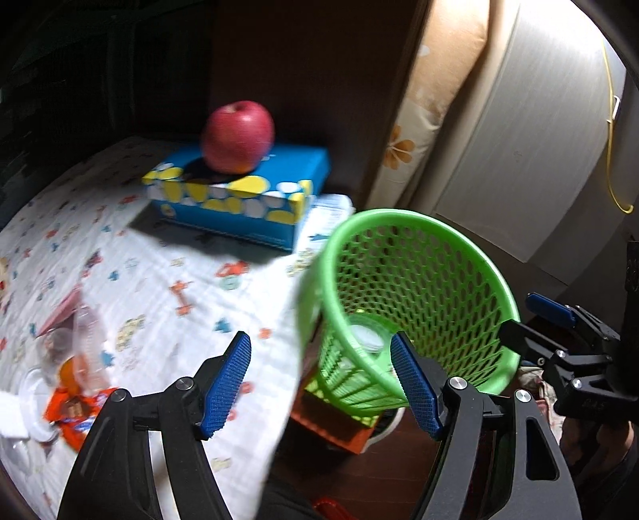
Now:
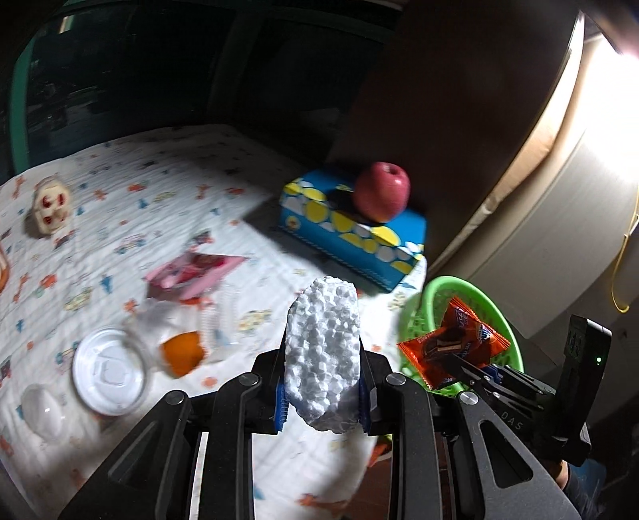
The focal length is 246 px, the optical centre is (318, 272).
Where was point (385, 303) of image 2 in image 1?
[284, 268]
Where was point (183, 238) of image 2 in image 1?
[80, 266]
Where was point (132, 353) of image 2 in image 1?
[50, 386]
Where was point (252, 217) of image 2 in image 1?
[138, 220]
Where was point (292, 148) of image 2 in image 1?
[194, 132]
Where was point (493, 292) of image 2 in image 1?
[468, 217]
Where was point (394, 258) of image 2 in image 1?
[266, 209]
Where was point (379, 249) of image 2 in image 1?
[245, 205]
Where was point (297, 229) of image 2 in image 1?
[174, 215]
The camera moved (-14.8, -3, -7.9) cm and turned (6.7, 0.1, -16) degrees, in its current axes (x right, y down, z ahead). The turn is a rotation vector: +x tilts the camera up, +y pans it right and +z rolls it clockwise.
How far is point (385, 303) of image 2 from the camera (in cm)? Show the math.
Match in image 1: (284, 268)
Lens distortion: small
Without the rotation = (284, 268) rotated by (-6.7, -0.1, 16) degrees = (282, 287)
Parallax in x = 282 − 385 = -103 px
Pixels from centre = 282 − 318 = -36 px
Depth = (focal length × move right − pixels from centre × move ahead) / parallax = (246 × (-14.8) − (-36) × (-7.9)) / (-103) = (-3640.8 − 284.4) / (-103) = -3925.2 / (-103) = 38.1 cm
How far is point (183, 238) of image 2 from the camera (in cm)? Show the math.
Match in image 1: (80, 266)
Lens distortion: too large to triangulate
Depth by eye ≈ 32.2 cm
